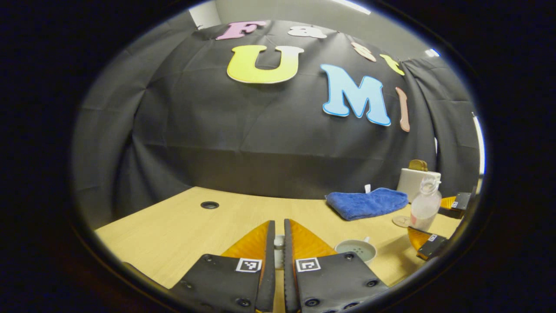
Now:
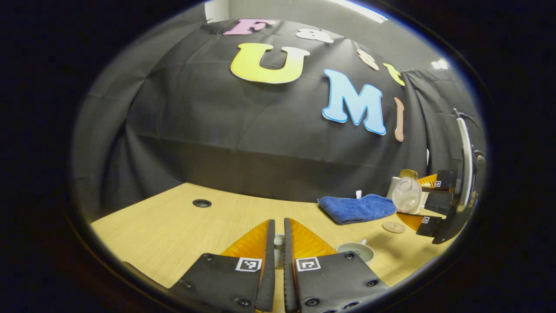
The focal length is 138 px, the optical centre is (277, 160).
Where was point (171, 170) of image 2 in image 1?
[180, 175]
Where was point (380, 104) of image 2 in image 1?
[381, 95]
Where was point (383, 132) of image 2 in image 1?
[388, 123]
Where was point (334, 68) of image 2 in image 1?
[330, 63]
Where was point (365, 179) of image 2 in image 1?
[374, 172]
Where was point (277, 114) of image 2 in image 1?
[278, 113]
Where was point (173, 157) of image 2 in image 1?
[180, 162]
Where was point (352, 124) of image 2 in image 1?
[355, 118]
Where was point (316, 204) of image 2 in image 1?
[324, 201]
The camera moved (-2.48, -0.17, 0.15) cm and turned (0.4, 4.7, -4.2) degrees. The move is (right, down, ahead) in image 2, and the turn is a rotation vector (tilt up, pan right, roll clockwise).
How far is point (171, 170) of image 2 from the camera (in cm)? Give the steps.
Match in image 1: (180, 175)
Lens distortion: too large to triangulate
Estimated depth ≈ 45.4 cm
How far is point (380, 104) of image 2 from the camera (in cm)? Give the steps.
Match in image 1: (381, 95)
Lens distortion: too large to triangulate
Estimated depth ≈ 55.2 cm
